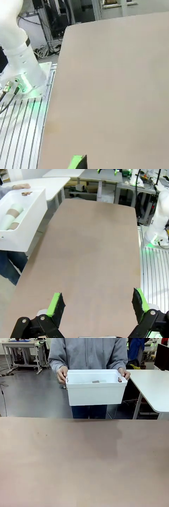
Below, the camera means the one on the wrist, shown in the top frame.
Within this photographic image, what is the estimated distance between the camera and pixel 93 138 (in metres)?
0.60

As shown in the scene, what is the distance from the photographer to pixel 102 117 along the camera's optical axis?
2.108 ft

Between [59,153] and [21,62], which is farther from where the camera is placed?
[21,62]

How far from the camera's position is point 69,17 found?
2663 millimetres

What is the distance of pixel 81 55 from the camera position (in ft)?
2.94

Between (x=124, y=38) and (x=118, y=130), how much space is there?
0.45m

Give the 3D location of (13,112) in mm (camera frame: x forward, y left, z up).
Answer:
(955, 295, -110)

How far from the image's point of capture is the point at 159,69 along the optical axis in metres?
0.74

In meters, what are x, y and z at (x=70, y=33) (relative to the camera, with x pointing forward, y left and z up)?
(1.052, 0.067, 0.222)

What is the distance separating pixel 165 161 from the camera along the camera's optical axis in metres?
0.50

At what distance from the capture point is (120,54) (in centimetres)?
84.7

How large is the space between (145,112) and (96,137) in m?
0.14

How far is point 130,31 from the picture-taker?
37.63 inches

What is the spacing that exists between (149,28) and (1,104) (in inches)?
27.74

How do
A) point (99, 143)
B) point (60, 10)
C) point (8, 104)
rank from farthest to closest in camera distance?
point (60, 10) > point (8, 104) > point (99, 143)

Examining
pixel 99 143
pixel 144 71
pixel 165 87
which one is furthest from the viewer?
pixel 144 71

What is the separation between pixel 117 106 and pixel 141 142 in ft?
0.46

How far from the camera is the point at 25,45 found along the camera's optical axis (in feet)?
3.13

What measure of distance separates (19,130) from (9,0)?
1.551 ft

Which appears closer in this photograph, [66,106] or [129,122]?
[129,122]

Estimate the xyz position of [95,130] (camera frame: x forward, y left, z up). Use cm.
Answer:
(61.3, -2.6, -11.9)

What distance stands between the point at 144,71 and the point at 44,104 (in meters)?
0.42

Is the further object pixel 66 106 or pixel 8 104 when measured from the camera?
pixel 8 104
